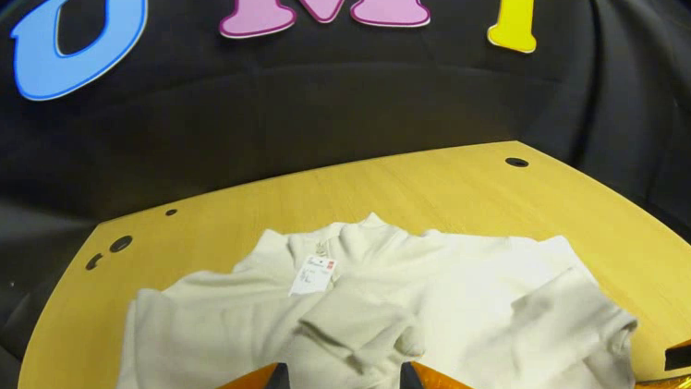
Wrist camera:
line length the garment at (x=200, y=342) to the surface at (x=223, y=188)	42.3 cm
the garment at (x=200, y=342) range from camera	22.8 cm
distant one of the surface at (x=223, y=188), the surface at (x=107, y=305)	The surface at (x=223, y=188)
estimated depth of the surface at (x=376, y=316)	20.2 cm
